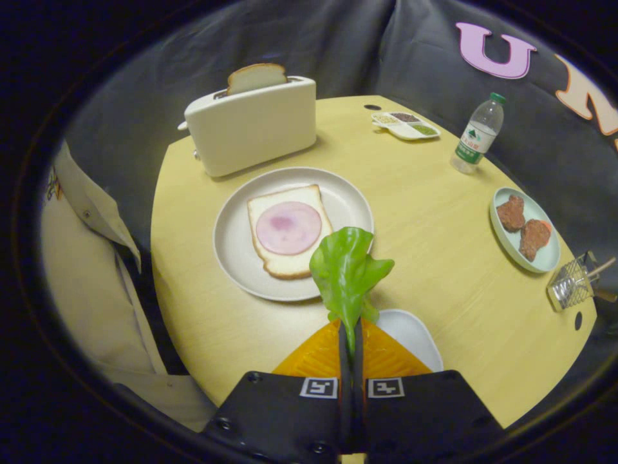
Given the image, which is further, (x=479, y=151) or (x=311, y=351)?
(x=479, y=151)

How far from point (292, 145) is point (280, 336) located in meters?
0.341

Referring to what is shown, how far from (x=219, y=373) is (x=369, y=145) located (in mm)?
514

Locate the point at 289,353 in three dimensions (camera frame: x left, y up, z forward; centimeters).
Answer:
(2.9, -14.9, 19.5)

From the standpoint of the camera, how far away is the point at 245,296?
23.8 centimetres

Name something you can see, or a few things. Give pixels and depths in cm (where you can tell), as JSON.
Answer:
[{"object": "white toaster", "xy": [252, 125], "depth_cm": 28.1}, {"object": "oval plate", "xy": [546, 258]}, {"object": "water bottle", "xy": [479, 134]}, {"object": "wire basket", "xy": [572, 283]}, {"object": "round plate", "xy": [234, 258], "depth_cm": 24.9}, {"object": "white tray", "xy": [418, 335], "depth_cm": 18.1}]

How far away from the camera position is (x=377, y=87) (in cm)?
67.1

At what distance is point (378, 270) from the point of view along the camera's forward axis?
0.465 feet

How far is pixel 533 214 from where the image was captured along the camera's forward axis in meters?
0.252

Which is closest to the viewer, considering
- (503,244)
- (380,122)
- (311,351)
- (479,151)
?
(311,351)

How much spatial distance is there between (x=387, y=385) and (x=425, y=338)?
0.169 metres

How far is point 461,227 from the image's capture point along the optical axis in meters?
0.274

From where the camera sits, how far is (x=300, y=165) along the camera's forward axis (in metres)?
0.368

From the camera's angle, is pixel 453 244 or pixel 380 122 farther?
pixel 380 122

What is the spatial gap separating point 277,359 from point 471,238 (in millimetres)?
339

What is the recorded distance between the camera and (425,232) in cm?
27.6

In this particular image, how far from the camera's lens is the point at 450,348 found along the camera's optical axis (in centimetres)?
17.9

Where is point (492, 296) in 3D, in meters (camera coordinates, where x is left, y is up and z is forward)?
(-0.258, -0.108, 0.204)
